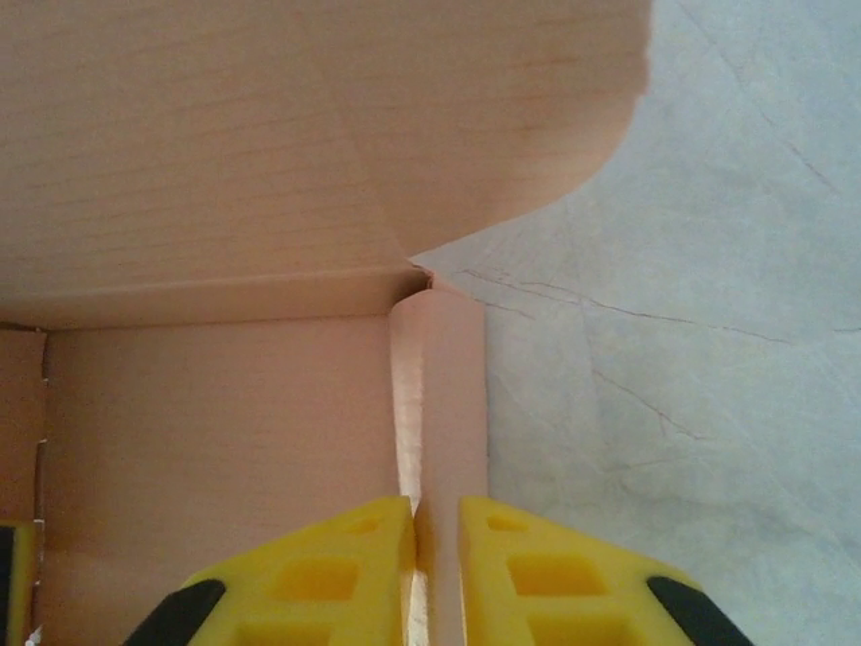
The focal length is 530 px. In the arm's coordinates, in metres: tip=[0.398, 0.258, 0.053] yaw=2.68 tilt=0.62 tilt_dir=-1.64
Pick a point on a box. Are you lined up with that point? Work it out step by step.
Box: pixel (232, 355)
Where the gripper would land, going straight down: (463, 493)
Error right in the image ≈ -0.066 m
Error up in the image ≈ 0.033 m
Image right, in the arm's axes = (cos(yaw), sin(yaw)) = (cos(2.68), sin(2.68)) = (-0.895, 0.445)
Image up, in the arm's axes = (-sin(yaw), cos(yaw)) = (-0.445, -0.895)
Move = error right × image right + error up × image up = -0.066 × (-0.895, 0.445) + 0.033 × (-0.445, -0.895) = (0.044, -0.059) m
Target = tip + move = (0.398, 0.258) + (0.044, -0.059) = (0.442, 0.199) m
Length of the move = √(0.044² + (-0.059)²) = 0.074 m
Lined up (within 0.02 m)? 0.074 ≥ 0.02, so no
